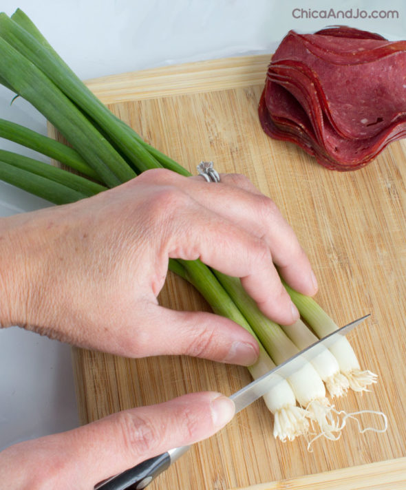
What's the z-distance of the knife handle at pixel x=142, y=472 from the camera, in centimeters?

30 centimeters.

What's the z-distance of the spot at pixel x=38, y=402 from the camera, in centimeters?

39 centimeters.

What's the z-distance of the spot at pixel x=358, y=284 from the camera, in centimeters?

40 centimeters.

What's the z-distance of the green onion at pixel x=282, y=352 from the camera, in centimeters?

36 centimeters.

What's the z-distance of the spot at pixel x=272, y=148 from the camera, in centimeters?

44 centimeters.

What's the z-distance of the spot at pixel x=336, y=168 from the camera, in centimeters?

43 centimeters.

